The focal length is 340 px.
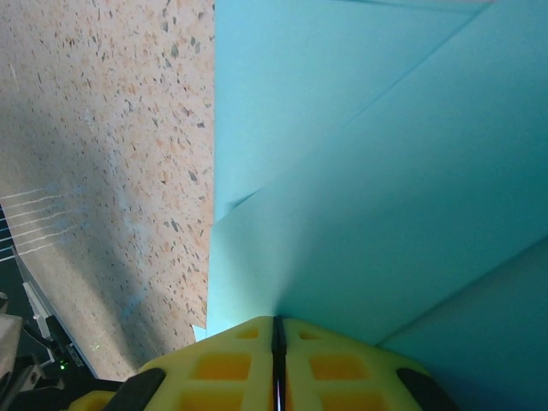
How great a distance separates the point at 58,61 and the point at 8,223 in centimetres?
51.1

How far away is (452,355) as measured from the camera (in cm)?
6.0

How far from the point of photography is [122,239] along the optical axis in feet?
0.548

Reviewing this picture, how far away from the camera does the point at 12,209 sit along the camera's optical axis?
17.15 inches

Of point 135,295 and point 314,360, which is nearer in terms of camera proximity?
point 314,360

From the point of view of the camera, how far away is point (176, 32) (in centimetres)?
8.8

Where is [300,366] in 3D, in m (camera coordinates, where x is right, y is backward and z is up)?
(0.005, -0.063, -0.030)

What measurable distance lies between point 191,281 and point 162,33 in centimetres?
8.3

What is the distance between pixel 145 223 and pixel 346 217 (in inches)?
3.92

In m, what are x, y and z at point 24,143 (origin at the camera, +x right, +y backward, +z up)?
(-0.199, -0.262, 0.052)

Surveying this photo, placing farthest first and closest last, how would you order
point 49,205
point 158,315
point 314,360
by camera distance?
point 49,205 > point 158,315 > point 314,360

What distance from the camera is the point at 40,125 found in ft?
0.691

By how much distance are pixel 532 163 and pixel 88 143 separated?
0.561 ft

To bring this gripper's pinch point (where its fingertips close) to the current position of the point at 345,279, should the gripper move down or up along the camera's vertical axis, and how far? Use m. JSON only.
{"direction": "up", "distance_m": 0.019}

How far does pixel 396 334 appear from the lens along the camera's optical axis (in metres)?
0.067

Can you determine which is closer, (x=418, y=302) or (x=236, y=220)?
(x=418, y=302)

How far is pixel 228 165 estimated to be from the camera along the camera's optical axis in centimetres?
8.9

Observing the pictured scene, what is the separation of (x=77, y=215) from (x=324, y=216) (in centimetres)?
19.7

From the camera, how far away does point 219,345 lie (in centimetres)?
7.2

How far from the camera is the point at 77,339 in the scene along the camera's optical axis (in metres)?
0.379

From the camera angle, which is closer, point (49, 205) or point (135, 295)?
point (135, 295)

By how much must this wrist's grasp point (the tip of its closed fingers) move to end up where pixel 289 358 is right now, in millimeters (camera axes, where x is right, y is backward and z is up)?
(2, 26, 5)

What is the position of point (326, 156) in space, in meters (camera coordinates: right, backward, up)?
(0.010, -0.066, 0.010)

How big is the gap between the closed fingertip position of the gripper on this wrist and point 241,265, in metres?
0.022

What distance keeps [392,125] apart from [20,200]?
43.2 cm

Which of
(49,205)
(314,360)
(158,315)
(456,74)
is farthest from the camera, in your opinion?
(49,205)

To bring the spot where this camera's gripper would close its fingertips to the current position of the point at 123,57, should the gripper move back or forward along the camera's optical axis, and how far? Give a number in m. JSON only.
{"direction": "forward", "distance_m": 0.019}
